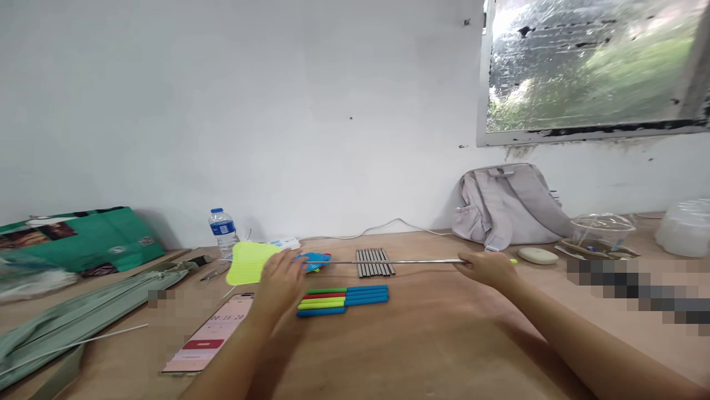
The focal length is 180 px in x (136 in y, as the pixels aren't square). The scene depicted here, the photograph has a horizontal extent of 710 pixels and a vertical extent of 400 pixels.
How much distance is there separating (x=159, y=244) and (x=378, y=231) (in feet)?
3.000

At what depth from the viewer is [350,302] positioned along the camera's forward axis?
1.207 feet

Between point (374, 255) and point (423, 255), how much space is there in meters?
0.151

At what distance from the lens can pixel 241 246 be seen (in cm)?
36.8

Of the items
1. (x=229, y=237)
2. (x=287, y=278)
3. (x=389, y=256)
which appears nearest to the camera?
(x=287, y=278)

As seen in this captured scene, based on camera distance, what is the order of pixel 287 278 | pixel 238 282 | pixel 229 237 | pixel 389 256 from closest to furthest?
pixel 287 278
pixel 238 282
pixel 389 256
pixel 229 237

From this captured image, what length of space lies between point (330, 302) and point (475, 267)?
0.997 ft

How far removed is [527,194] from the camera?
0.602 m

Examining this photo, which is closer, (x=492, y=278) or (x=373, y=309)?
(x=492, y=278)

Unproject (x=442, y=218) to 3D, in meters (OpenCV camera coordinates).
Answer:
(0.347, 0.090, 0.745)

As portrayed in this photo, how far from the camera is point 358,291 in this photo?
0.395 meters

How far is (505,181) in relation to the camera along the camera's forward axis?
0.656 m

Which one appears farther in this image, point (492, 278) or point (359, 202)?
point (359, 202)

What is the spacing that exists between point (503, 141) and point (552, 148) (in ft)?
0.601

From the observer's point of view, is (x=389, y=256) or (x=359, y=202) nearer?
(x=389, y=256)

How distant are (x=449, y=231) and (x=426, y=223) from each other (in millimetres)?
95

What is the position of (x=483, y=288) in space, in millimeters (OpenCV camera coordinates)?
(272, 252, 389)

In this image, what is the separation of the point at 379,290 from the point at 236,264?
0.311 metres

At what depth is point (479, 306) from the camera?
347 mm

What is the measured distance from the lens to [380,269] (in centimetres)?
48.4

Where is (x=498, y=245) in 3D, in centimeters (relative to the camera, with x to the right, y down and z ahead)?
(40.7, 16.8, 52.0)

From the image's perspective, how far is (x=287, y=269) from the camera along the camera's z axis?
31.1 centimetres

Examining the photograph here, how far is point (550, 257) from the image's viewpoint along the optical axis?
0.467 metres
